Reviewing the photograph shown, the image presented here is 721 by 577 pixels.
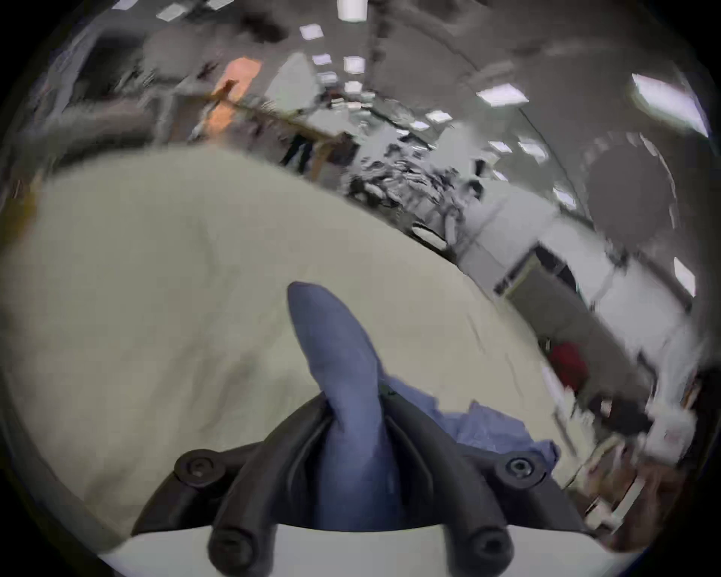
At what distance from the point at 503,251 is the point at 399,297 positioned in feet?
9.351

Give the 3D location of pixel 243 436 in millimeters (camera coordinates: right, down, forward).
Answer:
(-99, 125, 135)

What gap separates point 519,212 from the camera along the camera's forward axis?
2329mm

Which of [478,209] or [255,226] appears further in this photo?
[478,209]

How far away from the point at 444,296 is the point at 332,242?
35.4cm

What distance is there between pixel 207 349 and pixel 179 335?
0.039 meters

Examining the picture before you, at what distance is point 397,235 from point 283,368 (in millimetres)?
849

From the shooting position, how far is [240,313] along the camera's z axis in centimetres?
23.6

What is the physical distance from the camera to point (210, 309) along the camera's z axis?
0.216 metres

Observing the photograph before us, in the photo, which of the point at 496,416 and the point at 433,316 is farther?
the point at 433,316

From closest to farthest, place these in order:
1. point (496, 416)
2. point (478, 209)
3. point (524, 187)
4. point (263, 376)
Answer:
1. point (263, 376)
2. point (496, 416)
3. point (524, 187)
4. point (478, 209)

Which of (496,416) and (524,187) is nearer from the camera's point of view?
(496,416)

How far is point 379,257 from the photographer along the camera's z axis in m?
0.595

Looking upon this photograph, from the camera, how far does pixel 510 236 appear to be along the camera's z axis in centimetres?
243.3

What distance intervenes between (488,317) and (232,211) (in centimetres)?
84.4

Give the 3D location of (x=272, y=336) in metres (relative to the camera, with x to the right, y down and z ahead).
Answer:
(-0.104, 0.055, 0.234)

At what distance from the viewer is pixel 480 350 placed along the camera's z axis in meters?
0.445

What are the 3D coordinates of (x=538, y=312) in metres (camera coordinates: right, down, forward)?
(0.992, 0.128, 0.919)

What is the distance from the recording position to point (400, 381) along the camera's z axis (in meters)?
0.261

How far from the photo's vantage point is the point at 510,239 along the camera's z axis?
242.2cm

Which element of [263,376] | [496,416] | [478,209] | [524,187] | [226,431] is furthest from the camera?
[478,209]

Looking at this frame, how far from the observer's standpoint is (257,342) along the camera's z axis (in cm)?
21.7

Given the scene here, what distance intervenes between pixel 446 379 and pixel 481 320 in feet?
1.262
